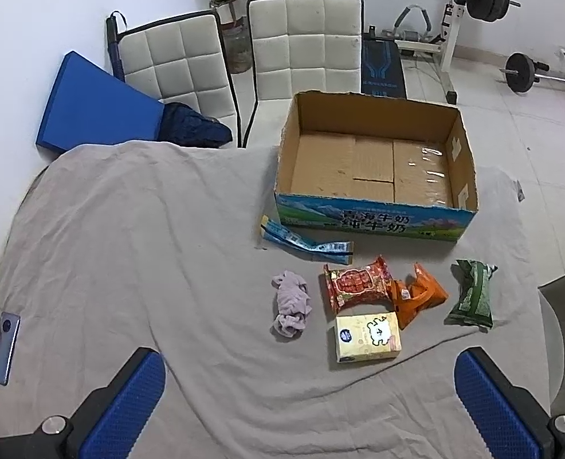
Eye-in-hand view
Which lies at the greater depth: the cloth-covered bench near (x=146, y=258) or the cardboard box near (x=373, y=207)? It would be the cloth-covered bench.
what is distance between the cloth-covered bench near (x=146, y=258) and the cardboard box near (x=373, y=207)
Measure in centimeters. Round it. I get 42 cm.
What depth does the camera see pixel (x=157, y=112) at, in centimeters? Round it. 113 cm or so.
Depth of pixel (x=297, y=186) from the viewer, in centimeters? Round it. Looks like 67 cm.
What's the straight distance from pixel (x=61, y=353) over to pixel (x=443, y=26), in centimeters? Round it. roughly 242 cm
